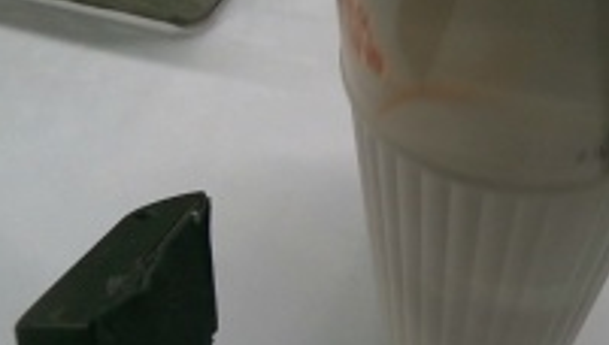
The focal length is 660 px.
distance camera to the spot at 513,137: 9.2 centimetres
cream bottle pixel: 522,116
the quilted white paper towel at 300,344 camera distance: No quilted white paper towel in this image
